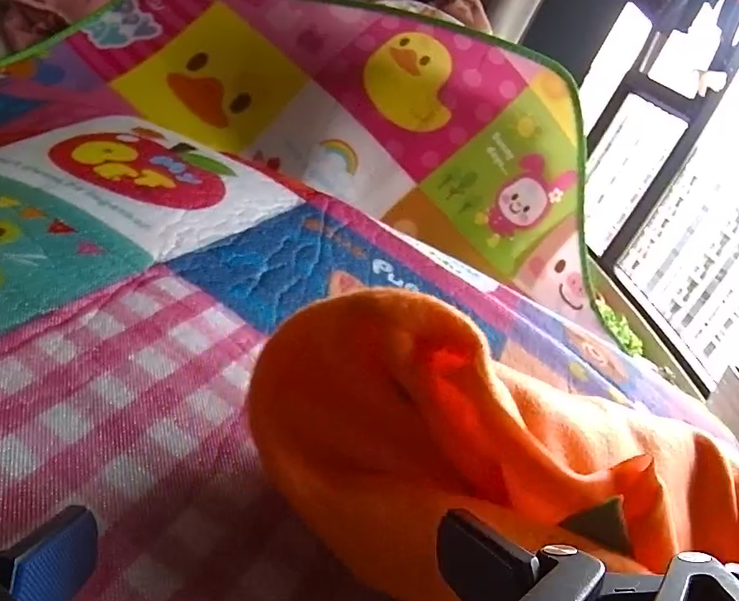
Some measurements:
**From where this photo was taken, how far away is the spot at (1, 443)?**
0.178 meters

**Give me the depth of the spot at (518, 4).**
1.082 meters

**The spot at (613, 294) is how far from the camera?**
2.822 meters

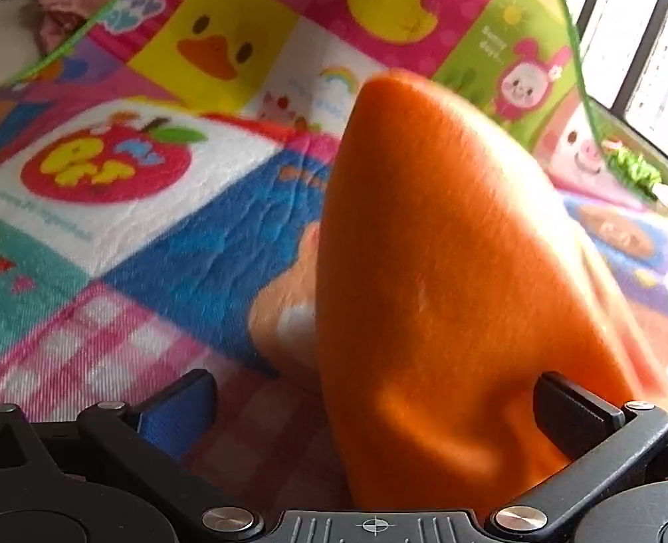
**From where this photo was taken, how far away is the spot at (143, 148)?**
0.344 meters

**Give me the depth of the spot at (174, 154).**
0.343 meters

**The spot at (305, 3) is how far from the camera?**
0.587 meters

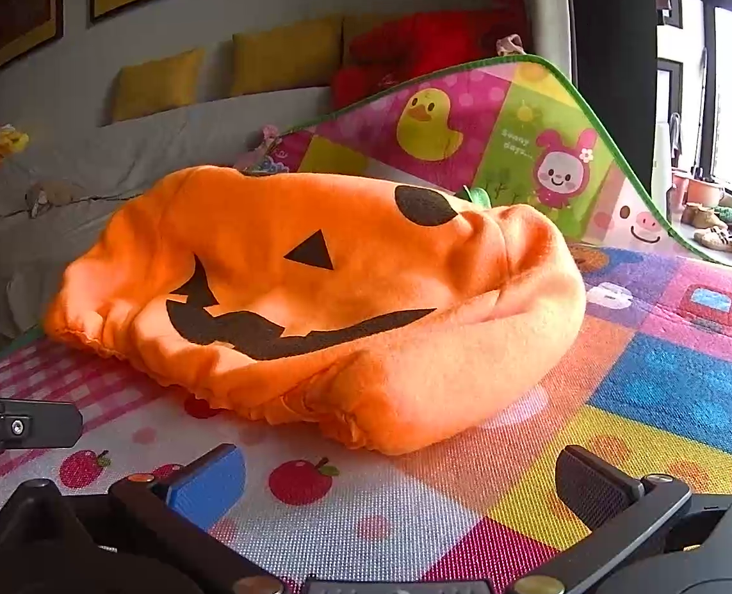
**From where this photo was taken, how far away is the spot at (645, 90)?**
1.051 meters

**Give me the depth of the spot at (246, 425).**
0.245 meters

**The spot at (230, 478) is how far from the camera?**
0.120 meters

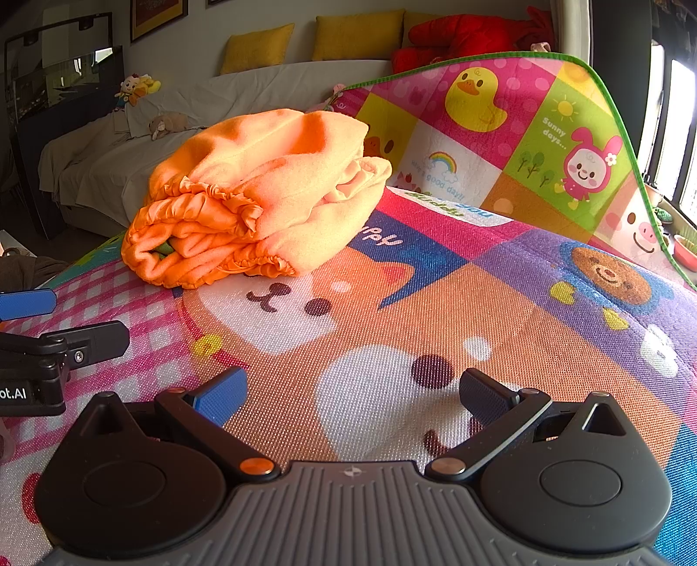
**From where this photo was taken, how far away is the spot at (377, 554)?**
0.034 meters

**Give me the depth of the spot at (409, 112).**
0.564 meters

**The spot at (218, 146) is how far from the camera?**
0.204 meters

